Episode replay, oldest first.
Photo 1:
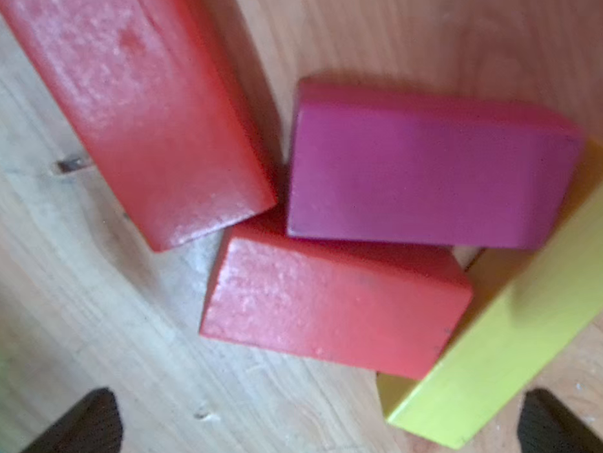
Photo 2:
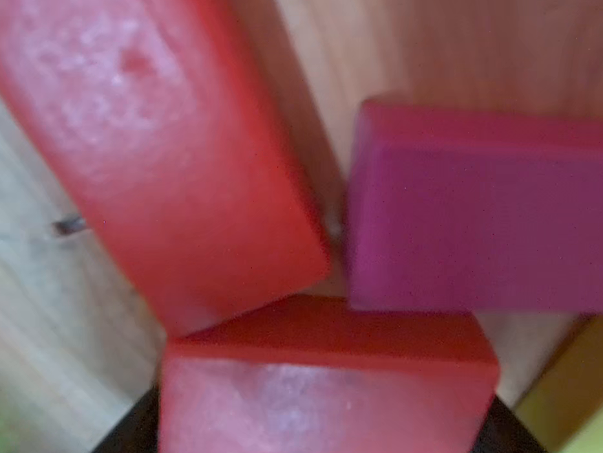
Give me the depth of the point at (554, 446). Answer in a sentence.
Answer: The camera is separated from the point at (554, 446) by 9.7 centimetres.
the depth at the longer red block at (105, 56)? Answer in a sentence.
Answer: The distance between the camera and the longer red block at (105, 56) comes out to 5.2 centimetres.
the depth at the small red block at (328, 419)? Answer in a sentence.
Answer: The small red block at (328, 419) appears at a camera distance of 8.3 centimetres.
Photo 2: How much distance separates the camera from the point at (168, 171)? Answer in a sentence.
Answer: Along the camera's viewing axis, the point at (168, 171) is 6.0 centimetres out.
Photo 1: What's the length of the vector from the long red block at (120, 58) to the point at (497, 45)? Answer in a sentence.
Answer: The actual distance between the long red block at (120, 58) and the point at (497, 45) is close to 7.7 centimetres.
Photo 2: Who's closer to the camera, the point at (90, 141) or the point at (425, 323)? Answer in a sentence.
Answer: Depth-wise, of the point at (90, 141) and the point at (425, 323), the nearer is the point at (90, 141).
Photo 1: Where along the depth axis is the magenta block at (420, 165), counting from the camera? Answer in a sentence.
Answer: The image puts the magenta block at (420, 165) at a depth of 8.9 centimetres.
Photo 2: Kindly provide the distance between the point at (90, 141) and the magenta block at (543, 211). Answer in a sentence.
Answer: Going straight from the point at (90, 141) to the magenta block at (543, 211) covers 6.6 centimetres.
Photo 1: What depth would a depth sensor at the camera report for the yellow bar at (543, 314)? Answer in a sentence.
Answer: The camera sees the yellow bar at (543, 314) at a depth of 11.3 centimetres.
